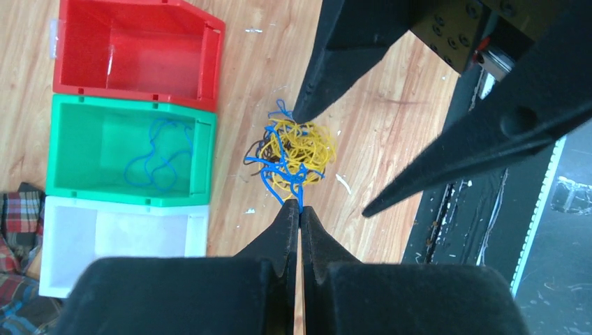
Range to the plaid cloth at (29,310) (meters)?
approx. 0.412 meters
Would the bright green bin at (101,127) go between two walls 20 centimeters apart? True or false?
true
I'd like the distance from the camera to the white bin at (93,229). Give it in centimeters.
approx. 42.4 centimeters
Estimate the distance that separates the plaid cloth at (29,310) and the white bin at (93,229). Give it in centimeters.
approx. 13.5 centimeters
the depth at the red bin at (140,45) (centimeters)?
approx. 42.1 centimeters
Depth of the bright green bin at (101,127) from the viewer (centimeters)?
approx. 42.0 centimeters
